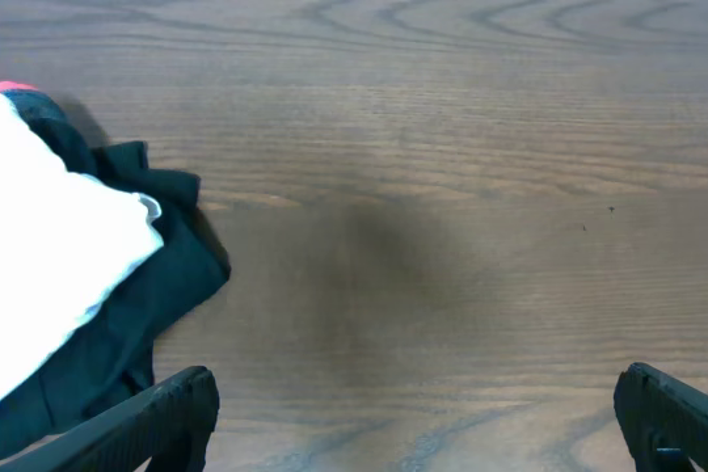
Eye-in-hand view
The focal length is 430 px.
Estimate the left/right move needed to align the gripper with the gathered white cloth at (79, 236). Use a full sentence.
The arm's lateral step to align the jaws with the gathered white cloth at (79, 236) is 0.205 metres left.

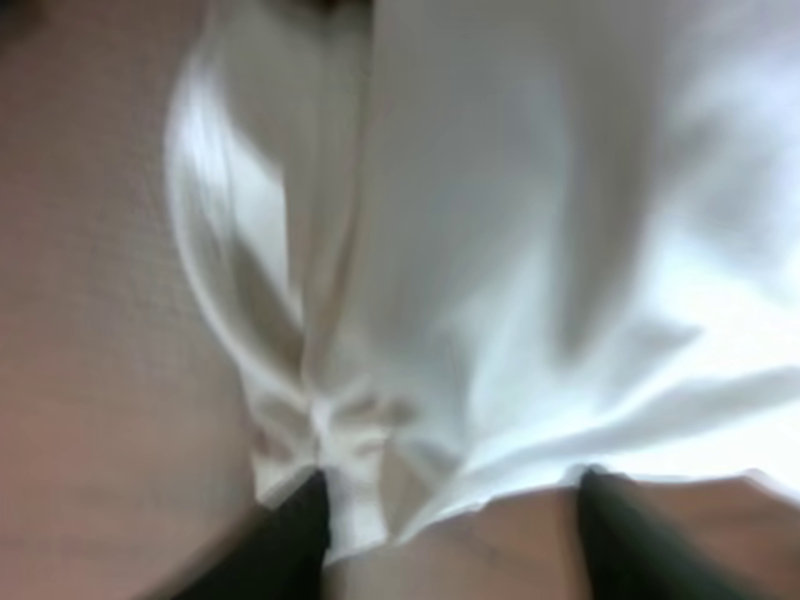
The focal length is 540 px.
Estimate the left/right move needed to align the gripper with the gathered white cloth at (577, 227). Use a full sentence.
The arm's lateral step to align the jaws with the gathered white cloth at (577, 227) is 0.032 metres right.

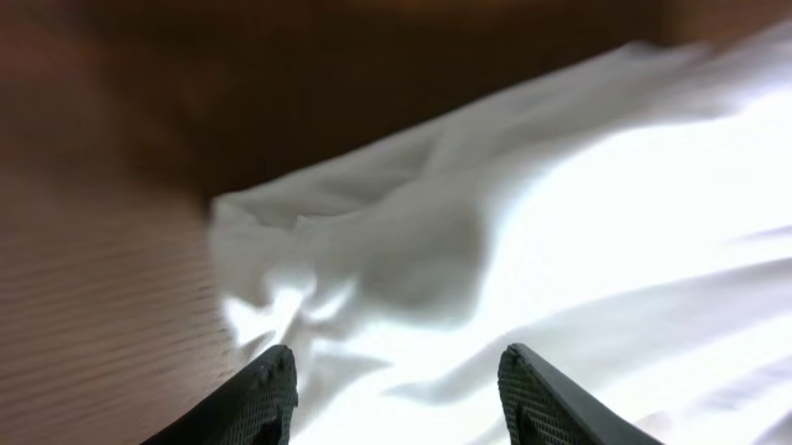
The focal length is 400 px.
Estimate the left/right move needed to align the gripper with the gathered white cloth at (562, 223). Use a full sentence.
The arm's lateral step to align the jaws with the gathered white cloth at (562, 223) is 0.076 metres right.

